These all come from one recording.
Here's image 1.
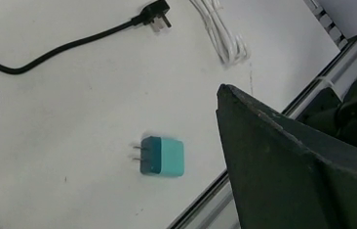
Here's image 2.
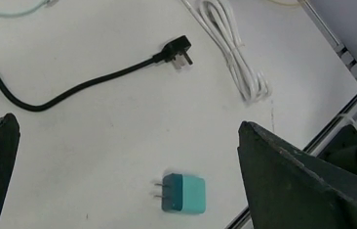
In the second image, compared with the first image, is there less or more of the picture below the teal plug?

Less

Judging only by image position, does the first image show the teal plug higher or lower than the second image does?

Higher

